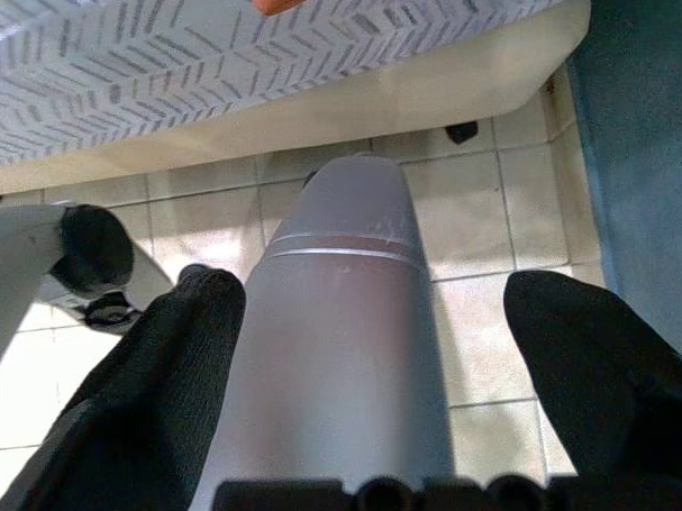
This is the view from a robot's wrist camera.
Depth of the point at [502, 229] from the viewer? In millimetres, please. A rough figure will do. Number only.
657

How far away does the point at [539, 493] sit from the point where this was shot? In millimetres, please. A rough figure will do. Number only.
57

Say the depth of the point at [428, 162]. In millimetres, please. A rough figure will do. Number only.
661

